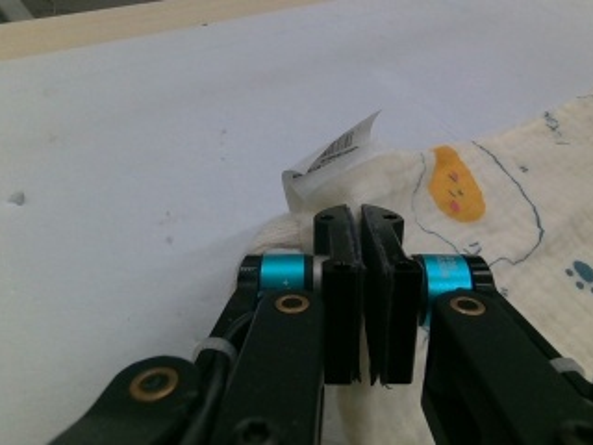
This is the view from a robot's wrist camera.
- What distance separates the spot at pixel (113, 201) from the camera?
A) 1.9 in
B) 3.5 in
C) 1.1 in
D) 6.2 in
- D
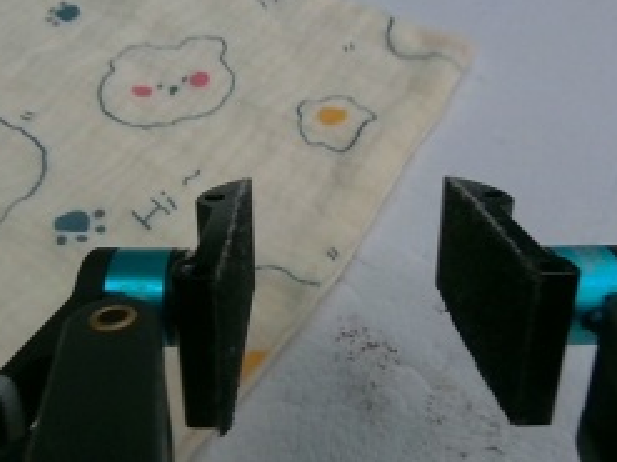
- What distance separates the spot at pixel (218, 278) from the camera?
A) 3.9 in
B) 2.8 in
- B
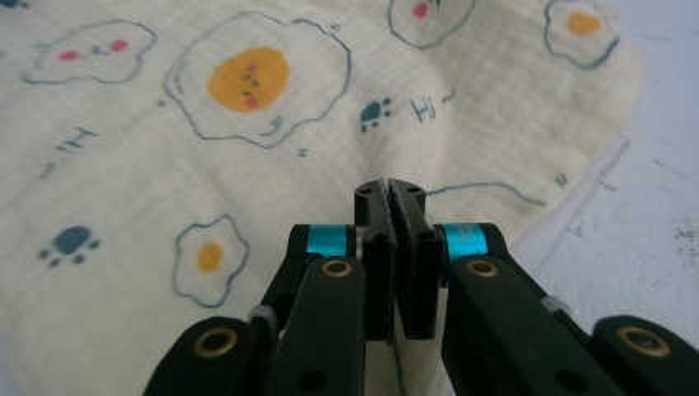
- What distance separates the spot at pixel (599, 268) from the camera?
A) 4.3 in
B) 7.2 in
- A
